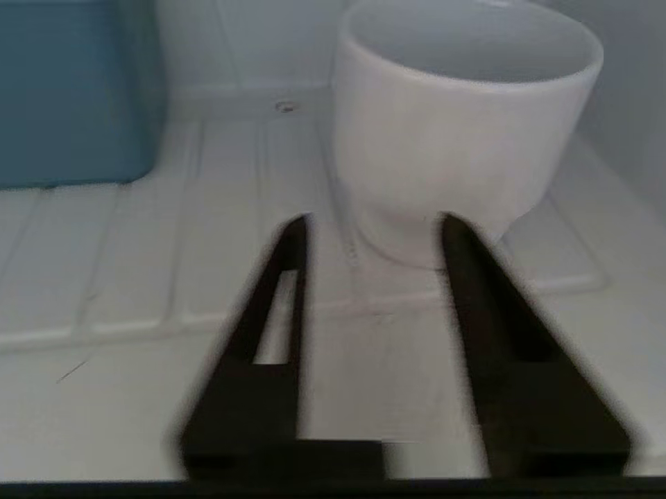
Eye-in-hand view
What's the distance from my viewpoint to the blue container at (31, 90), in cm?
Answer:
The camera is 16.8 centimeters from the blue container at (31, 90).
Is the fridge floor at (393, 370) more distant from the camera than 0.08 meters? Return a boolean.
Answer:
True
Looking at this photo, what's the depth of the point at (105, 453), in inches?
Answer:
5.0 inches from the camera.
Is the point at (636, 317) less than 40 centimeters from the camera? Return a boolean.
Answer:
True
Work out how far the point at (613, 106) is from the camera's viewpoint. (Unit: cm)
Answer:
Somewhere near 21.1 centimeters.
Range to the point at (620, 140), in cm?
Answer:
Its depth is about 20.7 centimeters.
